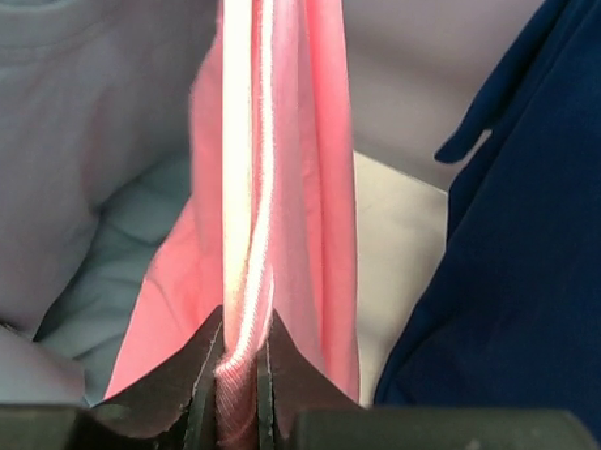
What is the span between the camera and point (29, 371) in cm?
34.5

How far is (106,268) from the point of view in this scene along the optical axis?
506 millimetres

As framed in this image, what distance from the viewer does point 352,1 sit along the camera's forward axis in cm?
47.5

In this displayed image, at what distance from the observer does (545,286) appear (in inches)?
11.29

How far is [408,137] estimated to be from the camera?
0.573 metres

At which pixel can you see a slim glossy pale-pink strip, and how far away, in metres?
(238, 136), 0.111 metres

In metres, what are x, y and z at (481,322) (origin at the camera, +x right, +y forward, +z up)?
(0.124, 0.354, -0.068)

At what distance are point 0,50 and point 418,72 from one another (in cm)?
36.6

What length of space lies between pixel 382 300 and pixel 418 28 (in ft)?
0.846

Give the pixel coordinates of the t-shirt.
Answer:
[307,136]

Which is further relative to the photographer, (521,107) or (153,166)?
(153,166)

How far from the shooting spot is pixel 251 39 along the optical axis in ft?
0.394

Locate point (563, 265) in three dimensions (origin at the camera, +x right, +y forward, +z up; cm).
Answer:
(13.7, 27.3, -2.1)

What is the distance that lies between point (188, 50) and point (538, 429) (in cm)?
37.4

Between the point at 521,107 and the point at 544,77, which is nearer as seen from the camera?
the point at 544,77

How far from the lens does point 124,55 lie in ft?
1.044

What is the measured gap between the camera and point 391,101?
21.40 inches

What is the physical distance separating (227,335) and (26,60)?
228mm

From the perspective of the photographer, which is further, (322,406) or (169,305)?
(169,305)
